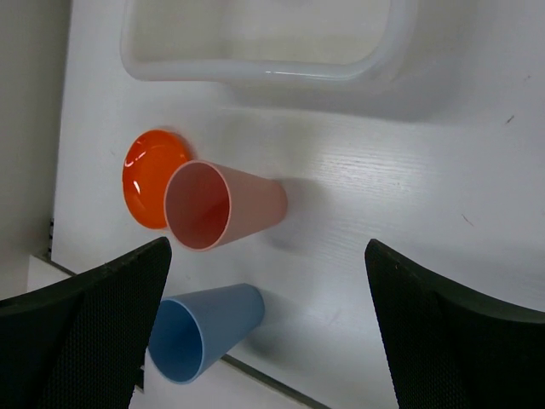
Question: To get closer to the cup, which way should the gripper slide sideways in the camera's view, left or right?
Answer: left

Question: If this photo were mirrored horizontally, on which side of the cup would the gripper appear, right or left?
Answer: left

